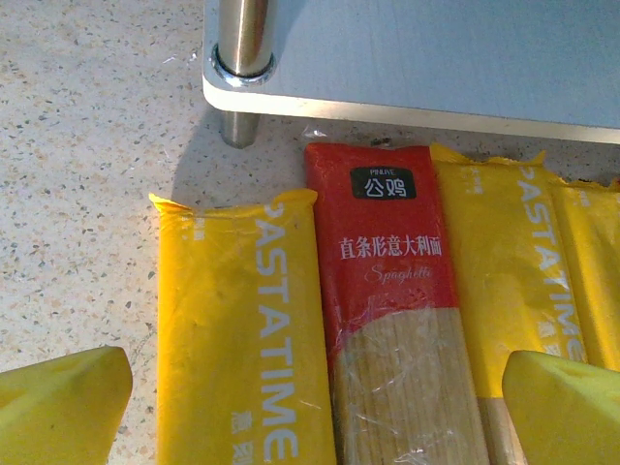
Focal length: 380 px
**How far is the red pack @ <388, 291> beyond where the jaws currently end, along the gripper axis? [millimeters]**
About 98 millimeters, forward only.

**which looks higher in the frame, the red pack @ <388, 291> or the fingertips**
The red pack @ <388, 291> is higher in the frame.

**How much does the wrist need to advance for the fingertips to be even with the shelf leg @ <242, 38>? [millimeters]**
Close to 111 millimeters.

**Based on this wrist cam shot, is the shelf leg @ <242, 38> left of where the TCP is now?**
yes

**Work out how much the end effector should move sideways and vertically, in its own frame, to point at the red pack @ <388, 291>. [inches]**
The gripper should go 1.5 inches to the right and 1.8 inches down.

